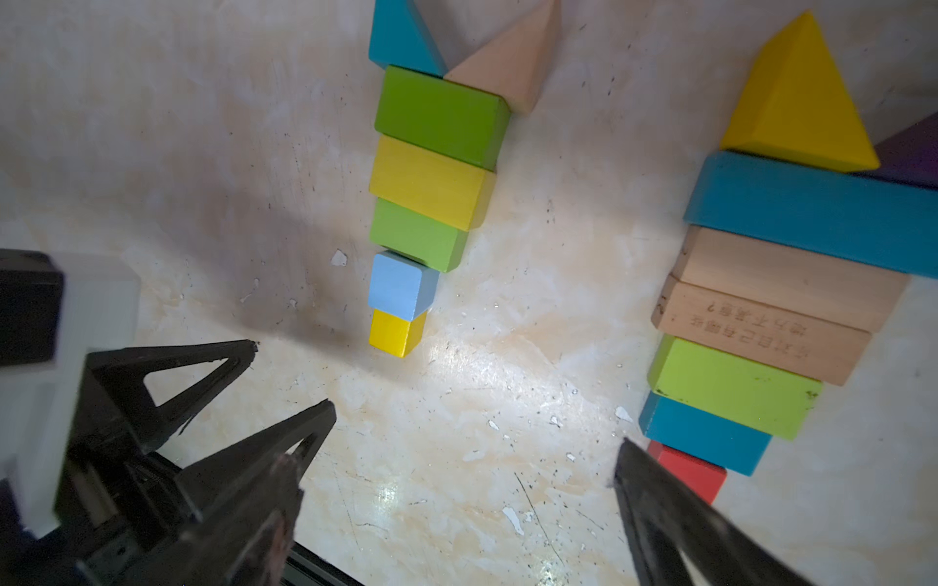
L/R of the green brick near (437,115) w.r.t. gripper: Left
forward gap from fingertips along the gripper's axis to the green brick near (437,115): 11.5 centimetres
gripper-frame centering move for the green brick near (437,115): 1.1 centimetres left and 8.4 centimetres up
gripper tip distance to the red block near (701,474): 14.9 centimetres
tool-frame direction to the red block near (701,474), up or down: Down
